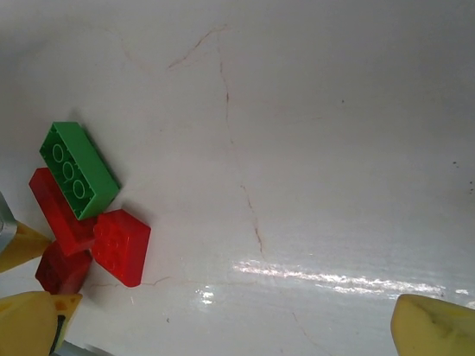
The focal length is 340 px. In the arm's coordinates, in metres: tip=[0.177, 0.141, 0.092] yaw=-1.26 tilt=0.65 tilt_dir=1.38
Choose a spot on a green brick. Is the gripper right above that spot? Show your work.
Green brick: at (89, 187)
Where the gripper would land: (320, 235)
Error right in the picture ≈ -0.152 m
Error up in the picture ≈ 0.011 m
Picture right, in the arm's axes = (cos(yaw), sin(yaw)) = (cos(-1.26), sin(-1.26)) = (0.306, -0.952)
Picture up, in the arm's axes = (-sin(yaw), cos(yaw)) = (0.952, 0.306)
Move = error right × picture right + error up × picture up = -0.152 × (0.306, -0.952) + 0.011 × (0.952, 0.306) = (-0.036, 0.148) m
Target = tip + move = (0.177, 0.141) + (-0.036, 0.148) = (0.141, 0.289) m
Length of the move = √((-0.036)² + 0.148²) = 0.152 m
Lined up (within 0.02 m)? 0.152 ≥ 0.02, so no
